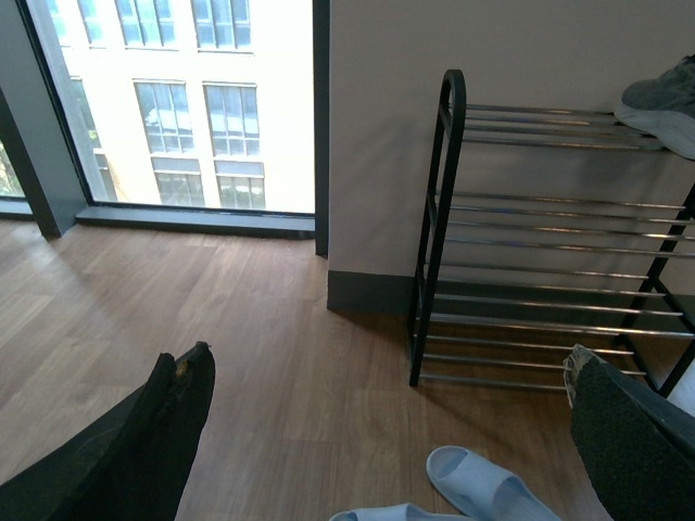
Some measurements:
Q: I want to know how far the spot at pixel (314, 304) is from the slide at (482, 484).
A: roughly 19.6 inches
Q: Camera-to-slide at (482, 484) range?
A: roughly 21.8 inches
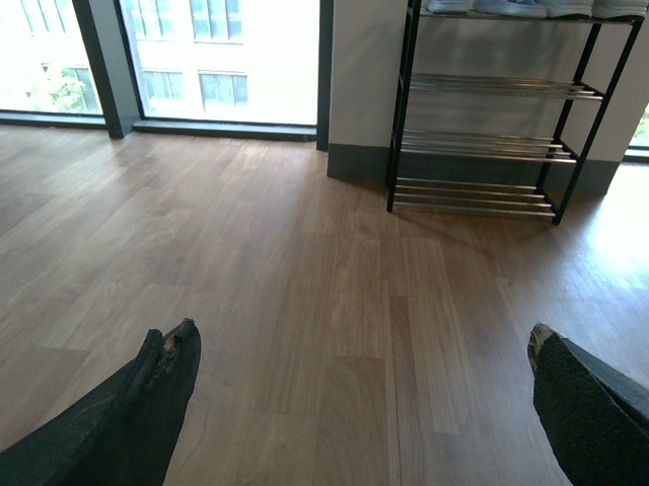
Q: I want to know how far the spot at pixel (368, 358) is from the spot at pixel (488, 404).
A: roughly 8.2 inches
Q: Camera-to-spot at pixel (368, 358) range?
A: roughly 28.6 inches
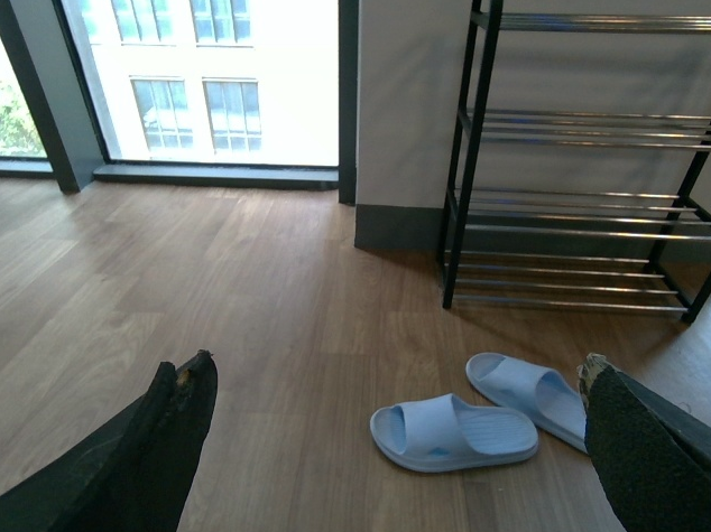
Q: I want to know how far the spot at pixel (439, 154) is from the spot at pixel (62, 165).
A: roughly 47.6 inches
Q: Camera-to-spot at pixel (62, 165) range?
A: roughly 56.1 inches
